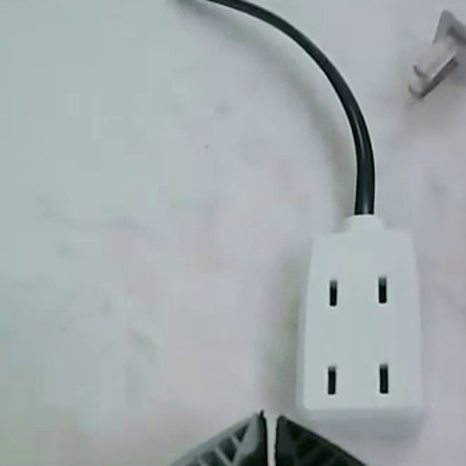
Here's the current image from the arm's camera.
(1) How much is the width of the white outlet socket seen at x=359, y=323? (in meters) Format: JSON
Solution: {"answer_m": 0.028}
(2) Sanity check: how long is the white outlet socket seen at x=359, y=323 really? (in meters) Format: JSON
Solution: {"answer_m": 0.055}
